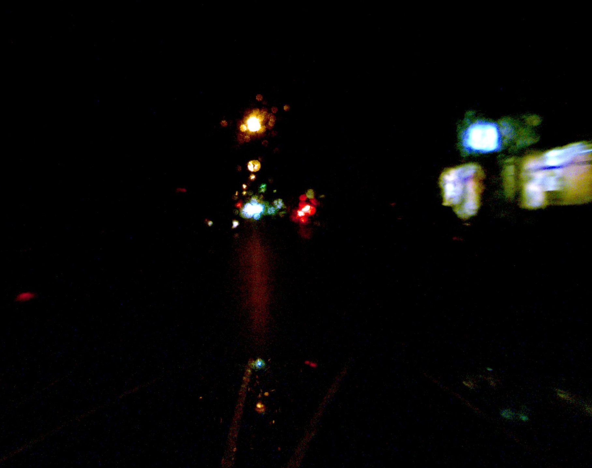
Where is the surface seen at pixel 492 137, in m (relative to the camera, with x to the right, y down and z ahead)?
(6.34, -3.18, 10.57)

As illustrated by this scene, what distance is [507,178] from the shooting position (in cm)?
1134

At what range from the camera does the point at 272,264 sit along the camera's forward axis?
877 cm

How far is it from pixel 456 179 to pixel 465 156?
1.01 m

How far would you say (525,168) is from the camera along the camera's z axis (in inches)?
384

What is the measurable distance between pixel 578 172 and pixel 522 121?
2004 millimetres

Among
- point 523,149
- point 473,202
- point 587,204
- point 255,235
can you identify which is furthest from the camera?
point 255,235

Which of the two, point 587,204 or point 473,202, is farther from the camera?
point 473,202

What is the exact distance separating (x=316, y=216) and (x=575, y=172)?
1323 cm

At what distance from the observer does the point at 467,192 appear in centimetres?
1362

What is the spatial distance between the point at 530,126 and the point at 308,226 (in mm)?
15644

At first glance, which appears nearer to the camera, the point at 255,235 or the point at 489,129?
the point at 489,129

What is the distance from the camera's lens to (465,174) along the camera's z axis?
40.5ft

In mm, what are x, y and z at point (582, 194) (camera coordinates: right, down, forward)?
(7521, -1108, 9077)

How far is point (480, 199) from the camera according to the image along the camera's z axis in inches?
457

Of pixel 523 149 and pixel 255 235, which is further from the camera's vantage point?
pixel 255 235

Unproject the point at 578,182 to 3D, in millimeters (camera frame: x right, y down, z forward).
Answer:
(7482, -1440, 9123)

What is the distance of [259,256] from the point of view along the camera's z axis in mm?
10199

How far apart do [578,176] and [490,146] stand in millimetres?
2318

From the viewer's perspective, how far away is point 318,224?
20438mm

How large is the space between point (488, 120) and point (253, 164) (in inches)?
1657

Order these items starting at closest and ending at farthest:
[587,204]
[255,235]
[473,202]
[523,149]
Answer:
[587,204], [523,149], [473,202], [255,235]

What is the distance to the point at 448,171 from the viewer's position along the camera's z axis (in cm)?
1293
